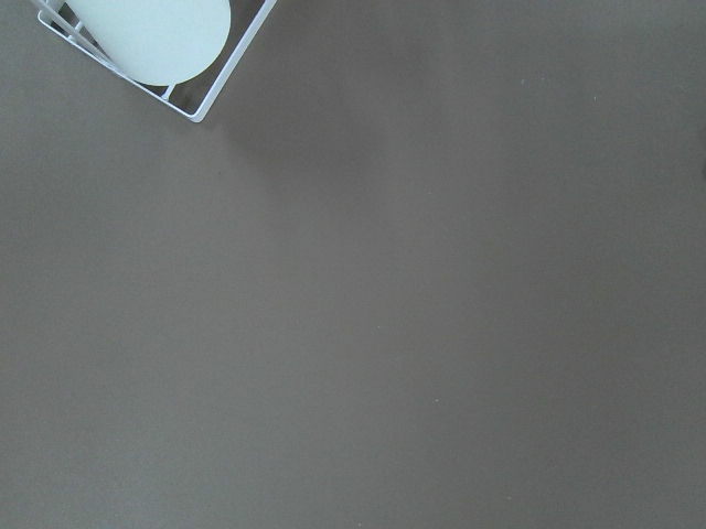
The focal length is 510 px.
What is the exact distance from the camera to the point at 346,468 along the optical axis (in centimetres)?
38.0

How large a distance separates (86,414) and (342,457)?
192 millimetres

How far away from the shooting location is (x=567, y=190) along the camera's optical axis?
0.381 meters

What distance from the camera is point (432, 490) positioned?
380mm

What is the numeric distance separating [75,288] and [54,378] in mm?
69

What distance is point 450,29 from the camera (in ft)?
1.250

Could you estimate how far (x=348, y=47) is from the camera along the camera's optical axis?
0.381m

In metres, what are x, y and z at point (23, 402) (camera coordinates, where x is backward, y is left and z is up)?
(-0.379, 0.244, -0.100)

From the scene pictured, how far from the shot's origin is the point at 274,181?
0.380 m

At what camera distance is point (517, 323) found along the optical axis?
381mm

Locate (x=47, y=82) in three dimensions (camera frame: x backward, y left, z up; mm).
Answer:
(-380, 227, 138)

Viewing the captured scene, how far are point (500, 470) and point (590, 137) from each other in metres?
0.256

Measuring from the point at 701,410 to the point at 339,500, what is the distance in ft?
0.912

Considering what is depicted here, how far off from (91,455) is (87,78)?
280 millimetres

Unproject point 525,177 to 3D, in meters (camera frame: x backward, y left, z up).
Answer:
(-0.381, -0.128, 0.067)

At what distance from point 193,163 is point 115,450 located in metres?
0.220

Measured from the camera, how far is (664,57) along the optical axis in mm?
382

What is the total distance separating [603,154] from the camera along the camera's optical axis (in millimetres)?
381
